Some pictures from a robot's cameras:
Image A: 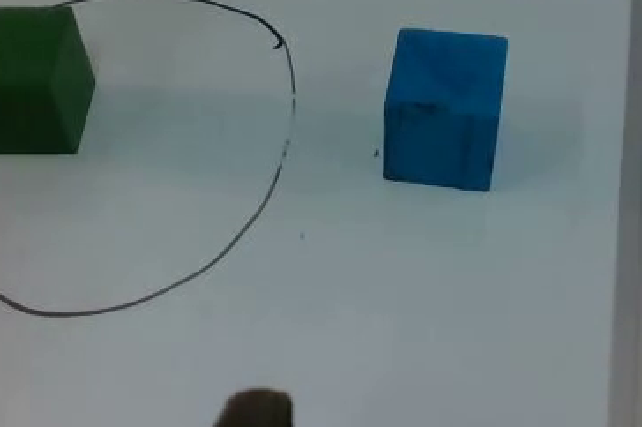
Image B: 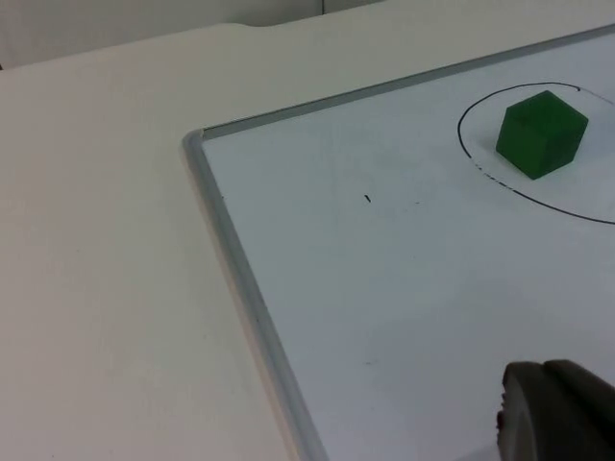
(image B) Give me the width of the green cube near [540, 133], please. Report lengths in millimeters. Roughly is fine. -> 78mm
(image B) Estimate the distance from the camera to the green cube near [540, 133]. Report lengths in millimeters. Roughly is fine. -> 502mm
